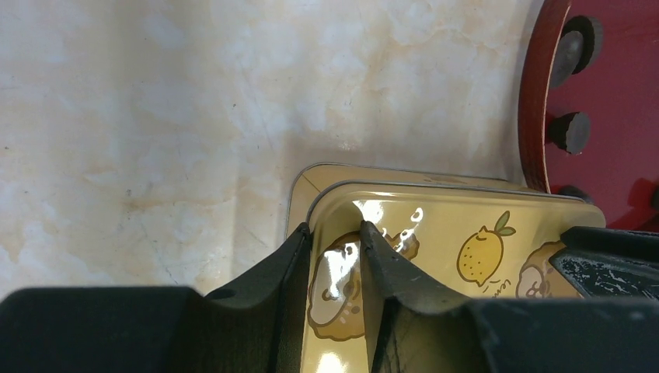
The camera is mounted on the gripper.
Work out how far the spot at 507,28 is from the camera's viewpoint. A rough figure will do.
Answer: about 220 mm
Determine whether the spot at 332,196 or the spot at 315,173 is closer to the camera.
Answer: the spot at 332,196
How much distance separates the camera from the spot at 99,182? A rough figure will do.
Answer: about 162 mm
